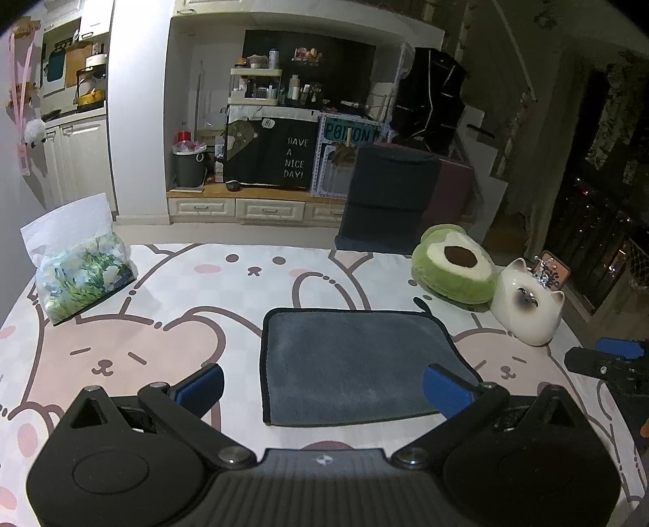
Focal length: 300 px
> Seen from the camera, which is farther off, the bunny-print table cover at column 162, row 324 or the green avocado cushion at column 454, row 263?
the green avocado cushion
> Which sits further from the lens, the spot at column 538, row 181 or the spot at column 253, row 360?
the spot at column 538, row 181
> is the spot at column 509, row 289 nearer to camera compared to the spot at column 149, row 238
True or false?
true
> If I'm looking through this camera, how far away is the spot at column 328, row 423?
32.4 centimeters
